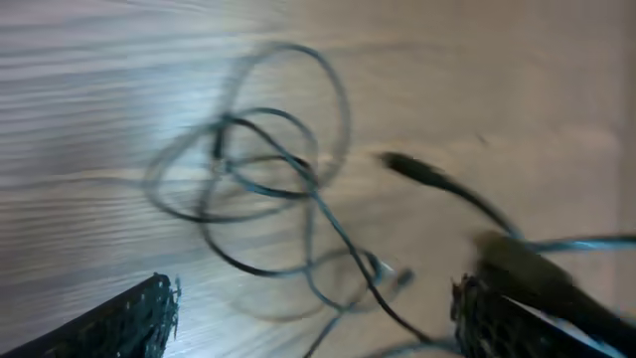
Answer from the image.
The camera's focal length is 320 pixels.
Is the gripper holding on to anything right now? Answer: No, nothing can be seen held between the two gripper tips.
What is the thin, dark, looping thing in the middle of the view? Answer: It is a tangled cable.
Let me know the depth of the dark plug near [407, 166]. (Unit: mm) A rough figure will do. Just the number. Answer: 386
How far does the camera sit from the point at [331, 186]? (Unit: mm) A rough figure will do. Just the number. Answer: 336
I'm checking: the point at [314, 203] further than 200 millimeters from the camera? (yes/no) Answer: Yes.
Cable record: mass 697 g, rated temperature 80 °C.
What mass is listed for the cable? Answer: 697 g
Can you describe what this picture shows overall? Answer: A thin dark cable lies in a loose tangle of loops on a wood-like surface, and the view is rather blurry. More dark cable and a blurry dark object appear on the right. Two dark, rough-textured gripper tips poke in at the bottom edge.
